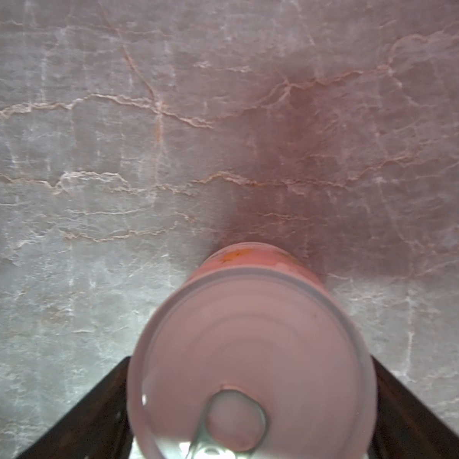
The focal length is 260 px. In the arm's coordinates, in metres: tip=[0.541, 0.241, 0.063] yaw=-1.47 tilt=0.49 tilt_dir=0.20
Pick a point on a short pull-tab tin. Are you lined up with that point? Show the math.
Short pull-tab tin: at (234, 423)
Spot straight below the gripper: (245, 371)
Gap right in the picture ≈ -0.002 m
Gap up in the picture ≈ -0.003 m
Picture right, in the arm's axes = (cos(yaw), sin(yaw)) = (cos(-1.47), sin(-1.47)) = (0.101, -0.995)
Picture up, in the arm's axes = (-sin(yaw), cos(yaw)) = (0.995, 0.101)
Move = gap right × picture right + gap up × picture up = -0.002 × (0.101, -0.995) + (-0.003) × (0.995, 0.101) = (-0.003, 0.002) m
Goal = tip + move = (0.541, 0.241) + (-0.003, 0.002) = (0.538, 0.243) m
Distance to move = √((-0.003)² + 0.002²) = 0.004 m
Lined up (within 0.02 m)? 0.004 < 0.02, so yes
